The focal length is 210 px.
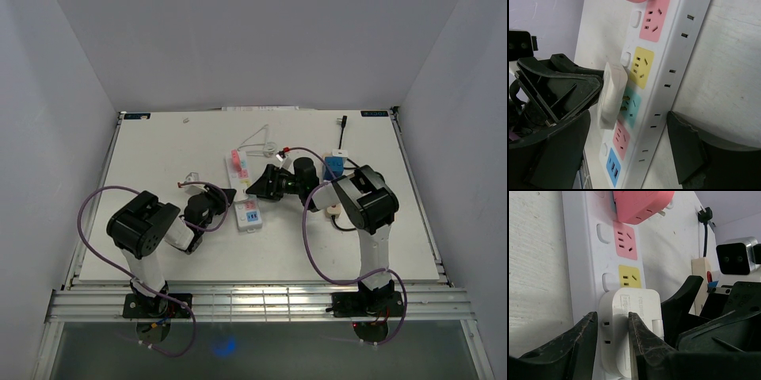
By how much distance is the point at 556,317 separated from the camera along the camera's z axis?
0.513 ft

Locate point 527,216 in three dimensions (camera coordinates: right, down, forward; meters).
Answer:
(-0.079, -0.051, 0.151)

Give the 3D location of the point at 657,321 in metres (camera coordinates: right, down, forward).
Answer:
(0.019, 0.030, 0.177)

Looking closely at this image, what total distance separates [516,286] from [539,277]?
1.9 cm

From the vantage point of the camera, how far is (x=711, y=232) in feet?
2.42

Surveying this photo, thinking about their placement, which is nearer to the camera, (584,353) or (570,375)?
(570,375)

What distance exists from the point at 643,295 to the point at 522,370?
0.13 m

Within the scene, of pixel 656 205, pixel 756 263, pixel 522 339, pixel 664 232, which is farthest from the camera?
pixel 664 232

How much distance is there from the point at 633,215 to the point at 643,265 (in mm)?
114

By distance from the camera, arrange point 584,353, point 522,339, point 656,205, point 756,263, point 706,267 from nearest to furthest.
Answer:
1. point 584,353
2. point 522,339
3. point 656,205
4. point 756,263
5. point 706,267

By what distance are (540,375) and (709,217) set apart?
618 mm

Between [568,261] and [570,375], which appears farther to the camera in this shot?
[568,261]

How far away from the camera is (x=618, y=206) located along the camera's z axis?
18.9 centimetres

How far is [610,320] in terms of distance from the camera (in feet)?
0.47

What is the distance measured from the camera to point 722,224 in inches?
32.63

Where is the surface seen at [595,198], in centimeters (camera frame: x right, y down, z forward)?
(-3.3, -7.3, 17.6)

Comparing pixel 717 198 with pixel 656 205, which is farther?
pixel 717 198

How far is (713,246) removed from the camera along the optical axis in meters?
0.71

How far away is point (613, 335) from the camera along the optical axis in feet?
0.46

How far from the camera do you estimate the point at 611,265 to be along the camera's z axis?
0.18 meters

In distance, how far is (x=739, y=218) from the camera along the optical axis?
79.7 cm

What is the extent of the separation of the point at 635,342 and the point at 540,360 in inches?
1.63

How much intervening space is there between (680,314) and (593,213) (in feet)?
0.52
